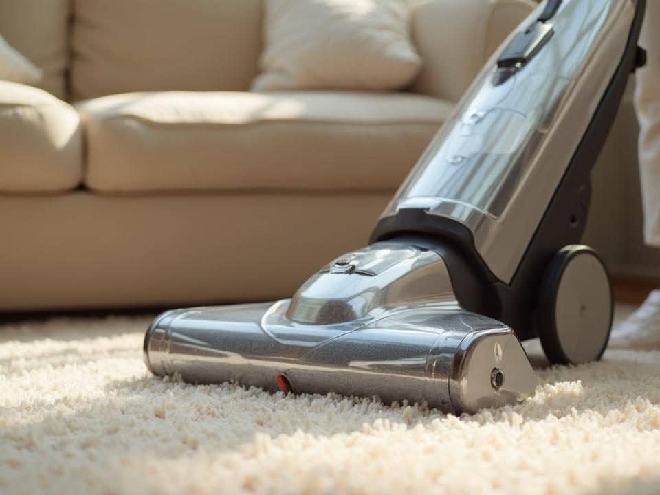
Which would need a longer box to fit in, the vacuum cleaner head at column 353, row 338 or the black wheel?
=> the vacuum cleaner head
